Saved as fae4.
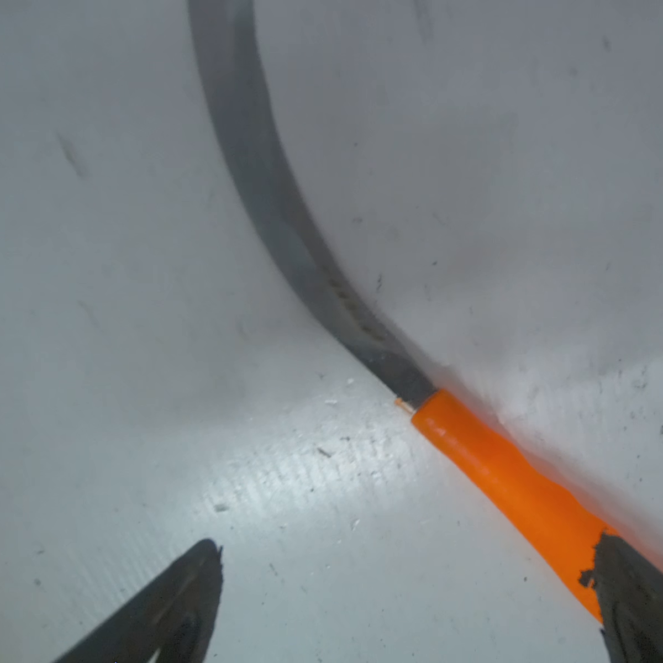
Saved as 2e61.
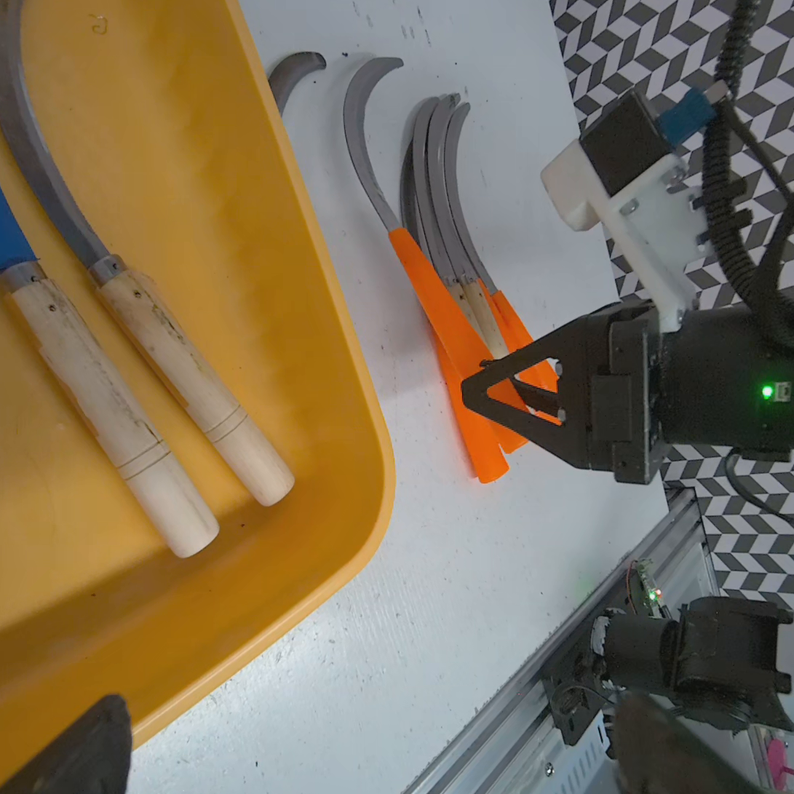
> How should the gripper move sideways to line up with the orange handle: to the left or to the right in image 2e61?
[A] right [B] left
A
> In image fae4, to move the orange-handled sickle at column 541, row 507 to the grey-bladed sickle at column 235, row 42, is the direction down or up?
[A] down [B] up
B
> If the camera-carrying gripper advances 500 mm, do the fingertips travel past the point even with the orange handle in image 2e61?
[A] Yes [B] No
A
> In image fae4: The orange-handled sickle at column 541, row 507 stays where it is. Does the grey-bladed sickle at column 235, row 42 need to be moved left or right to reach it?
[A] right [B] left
A
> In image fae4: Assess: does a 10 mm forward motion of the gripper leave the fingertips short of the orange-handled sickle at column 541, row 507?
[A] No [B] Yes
B
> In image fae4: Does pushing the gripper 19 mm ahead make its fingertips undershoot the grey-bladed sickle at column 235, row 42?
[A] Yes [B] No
A
